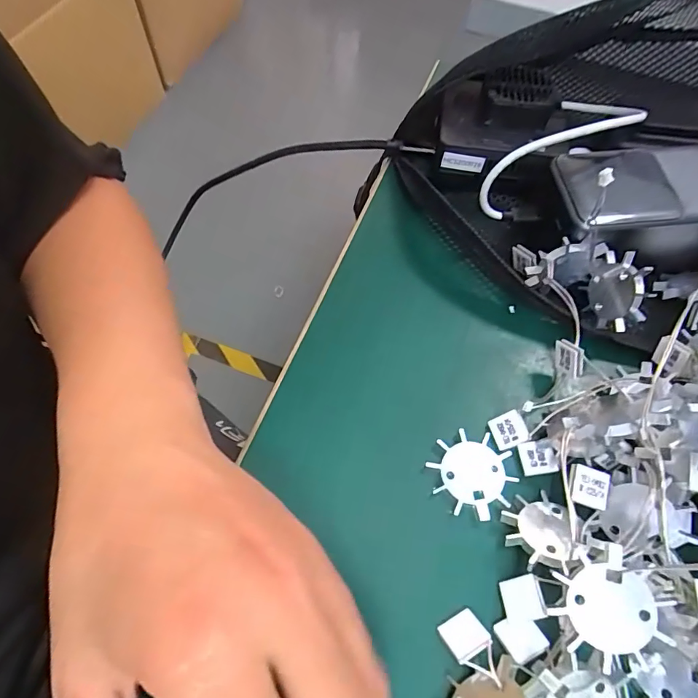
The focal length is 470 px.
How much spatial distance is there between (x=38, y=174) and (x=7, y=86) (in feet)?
0.132

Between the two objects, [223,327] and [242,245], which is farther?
[223,327]

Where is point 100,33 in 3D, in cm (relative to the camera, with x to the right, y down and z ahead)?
(-67.5, -85.9, 128.2)

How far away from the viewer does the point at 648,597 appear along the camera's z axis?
0.165 meters

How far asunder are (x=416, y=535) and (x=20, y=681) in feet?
0.807

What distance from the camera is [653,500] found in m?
0.194

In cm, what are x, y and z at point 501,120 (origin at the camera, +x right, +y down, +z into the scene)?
(9.2, -13.8, 28.5)

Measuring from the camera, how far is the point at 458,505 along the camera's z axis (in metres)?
0.212

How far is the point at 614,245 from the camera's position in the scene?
0.800ft

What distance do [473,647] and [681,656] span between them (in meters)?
0.082

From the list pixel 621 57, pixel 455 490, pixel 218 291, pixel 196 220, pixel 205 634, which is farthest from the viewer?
pixel 218 291

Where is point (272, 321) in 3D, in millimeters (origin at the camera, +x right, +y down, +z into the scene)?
(-88, -32, 547)

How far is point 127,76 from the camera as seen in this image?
1327mm

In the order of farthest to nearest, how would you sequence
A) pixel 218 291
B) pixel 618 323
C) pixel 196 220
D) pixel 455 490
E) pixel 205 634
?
1. pixel 218 291
2. pixel 196 220
3. pixel 618 323
4. pixel 455 490
5. pixel 205 634

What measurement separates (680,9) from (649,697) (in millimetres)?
383

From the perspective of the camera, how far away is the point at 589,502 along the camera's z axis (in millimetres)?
196

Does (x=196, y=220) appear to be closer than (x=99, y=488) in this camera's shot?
No

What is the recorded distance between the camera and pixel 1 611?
0.807 ft

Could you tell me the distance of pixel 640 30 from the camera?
318 mm

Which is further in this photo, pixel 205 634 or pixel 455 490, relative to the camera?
pixel 455 490

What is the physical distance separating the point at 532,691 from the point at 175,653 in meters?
0.125

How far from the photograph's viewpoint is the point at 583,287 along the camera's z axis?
25.9 centimetres

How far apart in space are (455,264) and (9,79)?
0.788 ft
